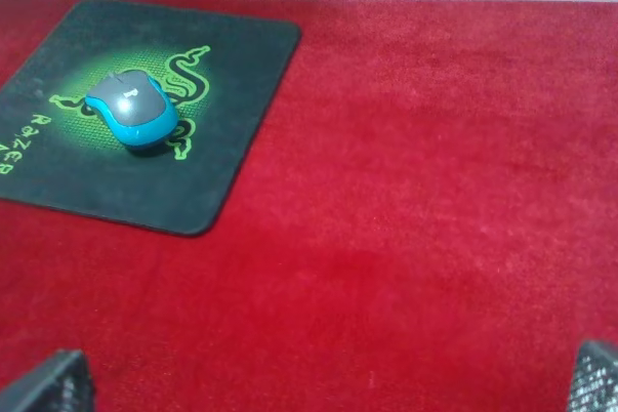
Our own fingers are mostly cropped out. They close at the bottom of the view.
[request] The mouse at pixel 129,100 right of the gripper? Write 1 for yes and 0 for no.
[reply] 0
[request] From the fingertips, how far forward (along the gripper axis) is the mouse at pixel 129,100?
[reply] Approximately 16in.
